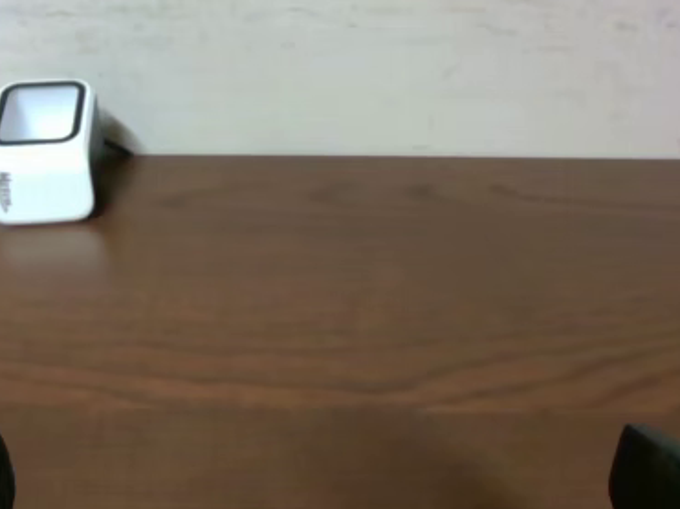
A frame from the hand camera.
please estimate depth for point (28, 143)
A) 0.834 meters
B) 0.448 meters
B
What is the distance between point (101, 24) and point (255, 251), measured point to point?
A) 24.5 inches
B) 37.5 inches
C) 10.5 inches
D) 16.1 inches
C
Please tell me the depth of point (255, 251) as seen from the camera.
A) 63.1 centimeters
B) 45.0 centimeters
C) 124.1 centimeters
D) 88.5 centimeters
B
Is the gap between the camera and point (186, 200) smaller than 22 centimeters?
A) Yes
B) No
B
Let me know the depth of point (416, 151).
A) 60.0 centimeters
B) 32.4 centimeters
A
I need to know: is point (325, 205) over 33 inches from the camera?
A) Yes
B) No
B
